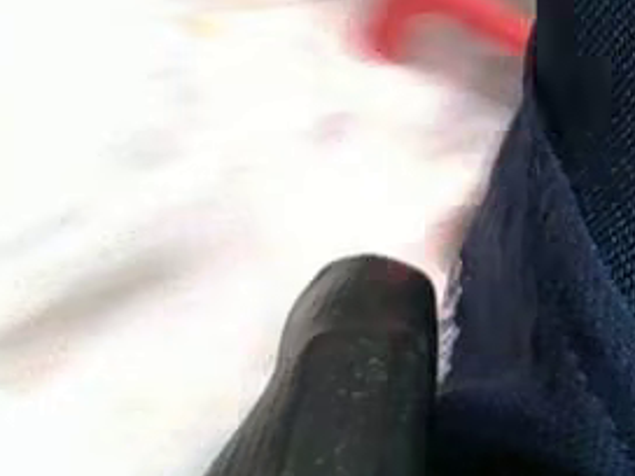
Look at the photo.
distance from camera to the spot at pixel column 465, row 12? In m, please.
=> 0.949 m.
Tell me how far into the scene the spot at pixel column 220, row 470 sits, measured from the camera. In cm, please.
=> About 6.8 cm.
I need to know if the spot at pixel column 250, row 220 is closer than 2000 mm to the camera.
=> yes
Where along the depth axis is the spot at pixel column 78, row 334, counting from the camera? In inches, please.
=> About 33.3 in.
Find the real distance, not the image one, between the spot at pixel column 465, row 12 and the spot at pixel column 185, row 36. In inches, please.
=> Best guess: 11.6 in.
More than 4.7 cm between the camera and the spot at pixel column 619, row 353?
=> yes
